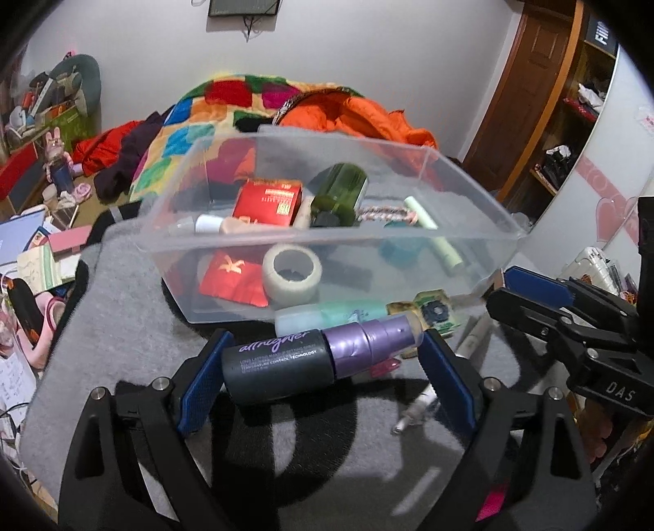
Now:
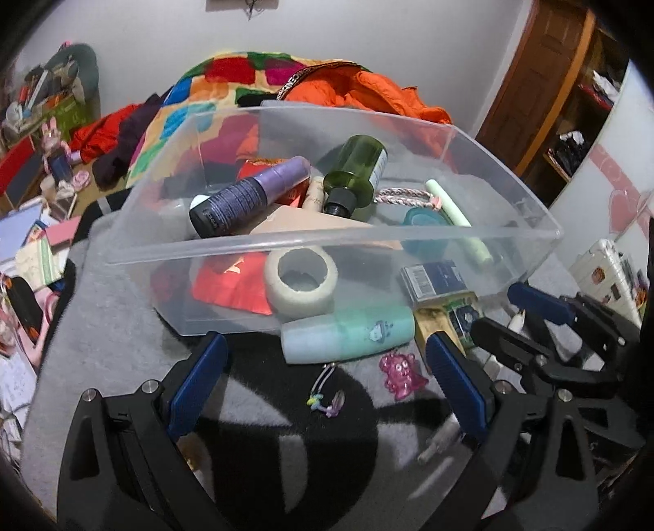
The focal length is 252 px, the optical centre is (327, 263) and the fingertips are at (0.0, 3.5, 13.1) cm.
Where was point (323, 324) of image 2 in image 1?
[309, 311]
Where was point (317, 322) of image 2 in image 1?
[305, 309]
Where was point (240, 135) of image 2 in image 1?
[238, 157]
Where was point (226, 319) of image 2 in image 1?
[228, 310]
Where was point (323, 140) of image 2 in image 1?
[313, 163]
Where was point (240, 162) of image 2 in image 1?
[240, 182]
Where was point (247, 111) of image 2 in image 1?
[246, 136]
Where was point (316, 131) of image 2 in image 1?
[307, 155]
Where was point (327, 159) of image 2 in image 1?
[316, 181]
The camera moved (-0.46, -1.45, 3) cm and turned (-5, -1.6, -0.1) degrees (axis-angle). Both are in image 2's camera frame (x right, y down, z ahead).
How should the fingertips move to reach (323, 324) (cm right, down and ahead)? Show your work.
In image 1: (309, 311)
Lens distortion: small
Corrected for the turn = (309, 311) rotated by (5, 1.6, 0.1) degrees = (316, 288)
Shift in y = 288 - 324 = -36 px
Pixels from centre = 288 - 263 = 25 px
Depth = (focal length * move down - pixels from centre * move ahead) / shift = (252 * (-1.45) - 25 * 3) / (-36) = (-365.4 - 75) / (-36) = -440.4 / (-36) = 12.2 cm
Right of the camera = (x - centre x) * depth / focal length = (323 - 327) * 12.2 / 252 = -0.2 cm
Down from the camera = (y - centre y) * depth / focal length = (324 - 263) * 12.2 / 252 = 3.0 cm
From the fingertips = (right, down, depth) - fingertips = (-0.2, 3.0, 12.2) - (0.0, 3.5, 13.1) = (-0.2, -0.5, -0.9) cm
If I closed now, would that point be between the fingertips? yes
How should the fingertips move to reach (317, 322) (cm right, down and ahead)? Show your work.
In image 1: (305, 309)
Lens distortion: small
Corrected for the turn = (305, 309) rotated by (5, 1.6, 0.1) degrees = (312, 286)
Shift in y = 286 - 322 = -36 px
Pixels from centre = 286 - 263 = 23 px
Depth = (focal length * move down - pixels from centre * move ahead) / shift = (252 * (-1.45) - 23 * 3) / (-36) = (-365.4 - 69) / (-36) = -434.4 / (-36) = 12.1 cm
Right of the camera = (x - centre x) * depth / focal length = (317 - 327) * 12.1 / 252 = -0.5 cm
Down from the camera = (y - centre y) * depth / focal length = (322 - 263) * 12.1 / 252 = 2.8 cm
From the fingertips = (right, down, depth) - fingertips = (-0.5, 2.8, 12.1) - (0.0, 3.5, 13.1) = (-0.5, -0.7, -1.0) cm
If I closed now, would that point be between the fingertips? yes
